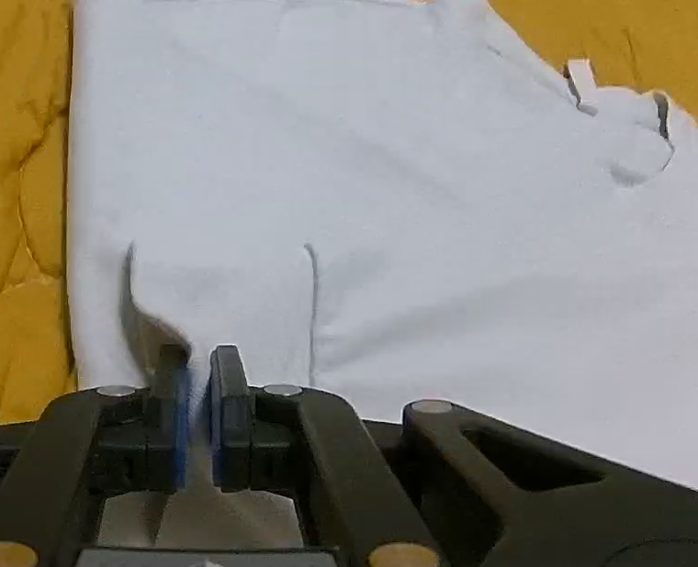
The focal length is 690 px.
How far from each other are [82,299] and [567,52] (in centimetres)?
31.9

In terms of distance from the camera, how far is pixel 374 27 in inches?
10.55

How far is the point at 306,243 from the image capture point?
185 mm

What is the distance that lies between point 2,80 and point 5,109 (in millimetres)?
12

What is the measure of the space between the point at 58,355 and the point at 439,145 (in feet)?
0.49

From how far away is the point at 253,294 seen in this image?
168 mm

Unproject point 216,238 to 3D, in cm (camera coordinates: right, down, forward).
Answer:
(-3.5, -1.2, 17.5)

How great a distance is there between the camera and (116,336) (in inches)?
6.01

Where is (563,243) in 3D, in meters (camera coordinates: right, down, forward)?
(0.078, -0.013, 0.237)

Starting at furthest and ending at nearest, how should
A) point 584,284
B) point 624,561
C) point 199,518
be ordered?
point 584,284, point 199,518, point 624,561

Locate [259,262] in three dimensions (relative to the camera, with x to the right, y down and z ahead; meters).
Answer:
(-0.023, -0.005, 0.174)

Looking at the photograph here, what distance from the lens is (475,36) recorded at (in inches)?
11.75

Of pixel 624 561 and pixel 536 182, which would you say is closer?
pixel 624 561

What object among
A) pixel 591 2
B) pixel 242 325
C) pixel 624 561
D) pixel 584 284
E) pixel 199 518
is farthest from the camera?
pixel 591 2

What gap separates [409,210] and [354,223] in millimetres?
22

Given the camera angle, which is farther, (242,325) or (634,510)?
(242,325)

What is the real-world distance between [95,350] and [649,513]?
123 millimetres

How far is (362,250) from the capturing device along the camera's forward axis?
0.19 metres

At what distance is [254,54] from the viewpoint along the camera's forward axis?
9.00 inches

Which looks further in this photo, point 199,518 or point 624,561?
point 199,518

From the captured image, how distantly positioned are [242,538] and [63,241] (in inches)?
3.59

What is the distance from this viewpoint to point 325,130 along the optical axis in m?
0.21

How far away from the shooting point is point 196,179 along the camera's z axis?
185mm
